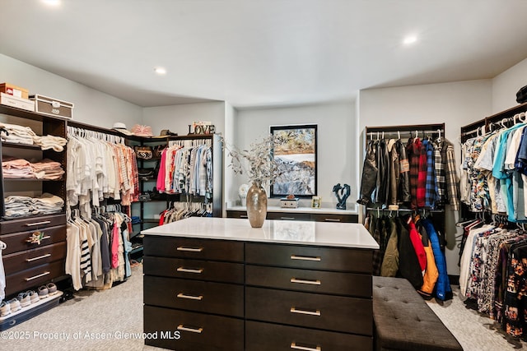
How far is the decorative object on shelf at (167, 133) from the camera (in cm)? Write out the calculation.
Endpoints: (159, 134), (177, 134)
True size ≈ 30.5 cm
Apparent size = 177 - 159 = 18 px
Focal length ≈ 250 px
Depth = focal length × true size / apparent size = 250 × 30.5 / 18 = 423.6 cm
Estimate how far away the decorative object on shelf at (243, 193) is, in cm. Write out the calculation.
Endpoints: (246, 183), (241, 205)
True size ≈ 37.9 cm
Apparent size = √((246 - 241)² + (205 - 183)²) = 23 px
Depth = focal length × true size / apparent size = 250 × 37.9 / 23 = 412.0 cm
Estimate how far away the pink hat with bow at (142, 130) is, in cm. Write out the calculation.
Endpoints: (130, 129), (152, 132)
True size ≈ 35.0 cm
Apparent size = √((152 - 130)² + (132 - 129)²) = 22 px
Depth = focal length × true size / apparent size = 250 × 35.0 / 22 = 397.7 cm
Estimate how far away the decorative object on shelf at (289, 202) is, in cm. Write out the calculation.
Endpoints: (279, 201), (298, 201)
True size ≈ 29.5 cm
Apparent size = 298 - 279 = 19 px
Depth = focal length × true size / apparent size = 250 × 29.5 / 19 = 388.2 cm
